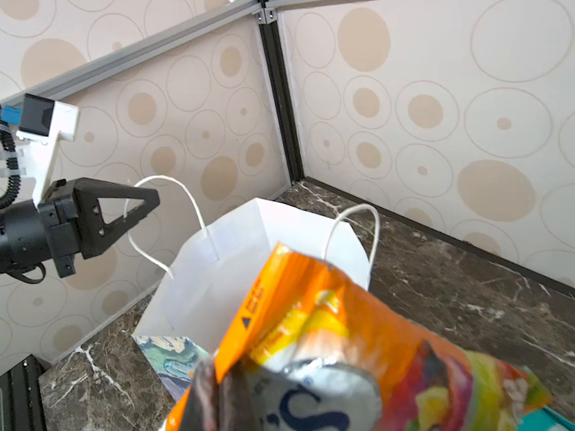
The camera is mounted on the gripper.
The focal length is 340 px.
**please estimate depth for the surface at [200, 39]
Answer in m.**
0.642 meters

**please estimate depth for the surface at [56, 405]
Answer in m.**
0.541 meters

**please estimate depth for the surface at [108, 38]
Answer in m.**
0.520 meters

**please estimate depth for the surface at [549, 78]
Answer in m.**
0.485 meters

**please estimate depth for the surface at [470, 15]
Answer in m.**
0.496 meters

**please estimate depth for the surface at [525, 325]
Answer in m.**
0.560 meters

